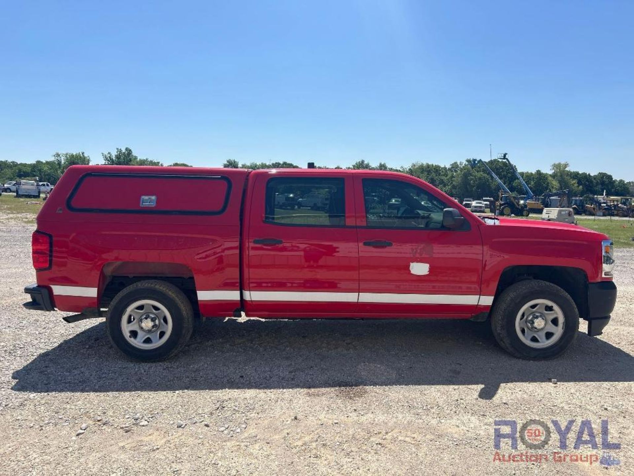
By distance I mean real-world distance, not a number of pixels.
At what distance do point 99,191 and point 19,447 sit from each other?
241 centimetres

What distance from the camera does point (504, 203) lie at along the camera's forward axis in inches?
1598

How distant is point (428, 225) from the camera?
14.3 ft

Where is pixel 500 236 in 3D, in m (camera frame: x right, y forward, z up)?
(1.89, 4.35, 0.02)

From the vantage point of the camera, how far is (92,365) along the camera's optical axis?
425 centimetres

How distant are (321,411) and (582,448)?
189 cm

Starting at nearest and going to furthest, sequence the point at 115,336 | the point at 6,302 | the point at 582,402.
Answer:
the point at 582,402
the point at 115,336
the point at 6,302

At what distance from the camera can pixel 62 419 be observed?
3273 mm

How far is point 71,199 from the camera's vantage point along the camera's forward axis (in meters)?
4.30

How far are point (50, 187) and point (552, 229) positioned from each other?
200 feet

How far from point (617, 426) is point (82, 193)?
521 centimetres

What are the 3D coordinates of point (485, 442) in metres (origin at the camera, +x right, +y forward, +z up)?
(1.22, 3.03, -1.47)

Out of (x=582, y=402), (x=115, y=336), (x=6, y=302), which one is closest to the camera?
(x=582, y=402)

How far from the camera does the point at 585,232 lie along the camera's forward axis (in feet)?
14.8

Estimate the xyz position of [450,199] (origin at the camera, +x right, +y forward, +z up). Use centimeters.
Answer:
(142, 446, 41)

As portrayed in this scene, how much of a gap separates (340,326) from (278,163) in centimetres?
923

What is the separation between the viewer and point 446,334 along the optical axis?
207 inches

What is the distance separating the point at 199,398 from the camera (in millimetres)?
3607

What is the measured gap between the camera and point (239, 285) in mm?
4320

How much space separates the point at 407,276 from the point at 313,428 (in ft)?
5.97

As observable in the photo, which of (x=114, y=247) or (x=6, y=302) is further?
(x=6, y=302)

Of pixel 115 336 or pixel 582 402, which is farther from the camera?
pixel 115 336

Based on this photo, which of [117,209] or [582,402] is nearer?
[582,402]
